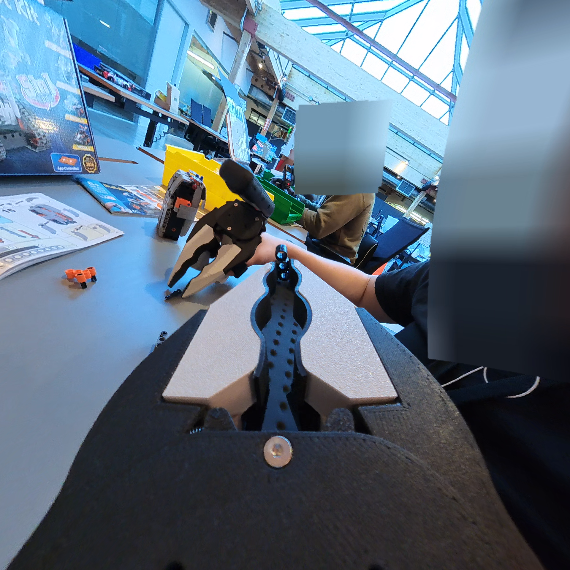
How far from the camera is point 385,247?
4.664 feet

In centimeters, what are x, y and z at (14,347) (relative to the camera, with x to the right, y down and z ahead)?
(-20.8, 4.8, 18.4)

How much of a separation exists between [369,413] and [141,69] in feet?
23.45

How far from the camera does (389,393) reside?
0.07 metres

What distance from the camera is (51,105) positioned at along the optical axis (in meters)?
0.36

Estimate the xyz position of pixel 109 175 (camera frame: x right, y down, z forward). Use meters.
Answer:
(-0.398, -0.247, 0.542)

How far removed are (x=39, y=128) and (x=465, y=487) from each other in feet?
1.86

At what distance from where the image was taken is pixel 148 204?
513mm

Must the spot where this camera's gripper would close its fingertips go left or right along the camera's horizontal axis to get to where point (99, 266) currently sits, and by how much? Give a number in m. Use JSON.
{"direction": "left", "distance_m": 0.230}

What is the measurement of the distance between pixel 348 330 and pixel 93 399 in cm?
20.7

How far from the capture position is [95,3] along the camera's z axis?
3668 millimetres

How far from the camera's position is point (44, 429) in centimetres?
15.6

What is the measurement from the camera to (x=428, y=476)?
1.83 inches

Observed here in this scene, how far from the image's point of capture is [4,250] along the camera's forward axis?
23.7 centimetres

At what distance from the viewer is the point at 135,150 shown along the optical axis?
2.706 ft

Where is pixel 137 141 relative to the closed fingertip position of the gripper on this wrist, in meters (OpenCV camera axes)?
(-2.496, -2.412, 3.882)

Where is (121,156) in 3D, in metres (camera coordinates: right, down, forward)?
(-0.473, -0.372, 0.694)

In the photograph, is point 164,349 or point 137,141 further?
point 137,141

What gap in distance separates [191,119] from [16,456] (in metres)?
5.02

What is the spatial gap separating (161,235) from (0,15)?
308 millimetres

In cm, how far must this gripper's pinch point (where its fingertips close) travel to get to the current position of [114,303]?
22.1

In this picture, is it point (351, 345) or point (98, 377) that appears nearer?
point (351, 345)

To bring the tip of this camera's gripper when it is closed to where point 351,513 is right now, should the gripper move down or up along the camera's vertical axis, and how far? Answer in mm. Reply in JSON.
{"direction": "down", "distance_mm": 54}

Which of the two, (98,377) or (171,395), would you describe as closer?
(171,395)

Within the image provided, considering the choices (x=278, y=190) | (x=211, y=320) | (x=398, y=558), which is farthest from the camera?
(x=278, y=190)

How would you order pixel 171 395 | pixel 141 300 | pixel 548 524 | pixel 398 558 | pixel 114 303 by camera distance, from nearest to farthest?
pixel 398 558 < pixel 171 395 < pixel 548 524 < pixel 114 303 < pixel 141 300
